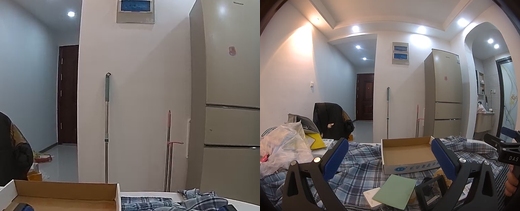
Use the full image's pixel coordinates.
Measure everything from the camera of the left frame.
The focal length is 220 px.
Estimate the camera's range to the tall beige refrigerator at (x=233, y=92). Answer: Depth: 1.22 m.
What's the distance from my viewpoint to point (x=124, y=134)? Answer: Approximately 1.74 m.
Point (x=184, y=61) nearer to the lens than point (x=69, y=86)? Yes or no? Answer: Yes.
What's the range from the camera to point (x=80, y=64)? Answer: Estimated at 1.78 m.
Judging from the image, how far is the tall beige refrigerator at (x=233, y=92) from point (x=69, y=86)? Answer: About 3.78 m apart.
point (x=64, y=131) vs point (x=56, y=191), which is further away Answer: Farther: point (x=64, y=131)
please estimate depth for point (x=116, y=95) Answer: About 1.75 m from the camera.
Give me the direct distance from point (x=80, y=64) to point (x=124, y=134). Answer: It comes to 0.70 m.
